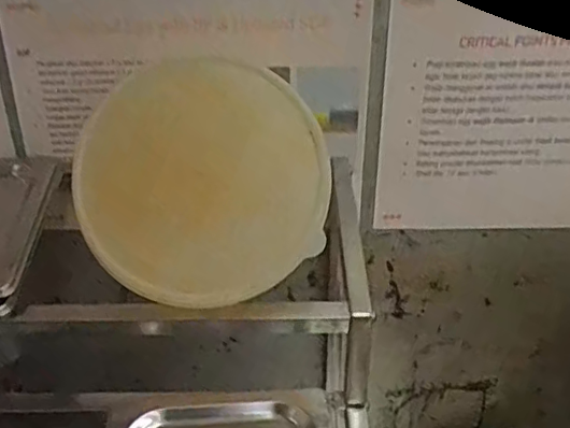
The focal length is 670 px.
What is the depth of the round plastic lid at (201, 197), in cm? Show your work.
Edge pixels: (71, 182), (331, 182)
Physical size ≈ 16.9 cm
Apparent size = 331 - 71 = 260 px
Depth = focal length · physical size / apparent size = 670 · 16.9 / 260 = 43.5 cm
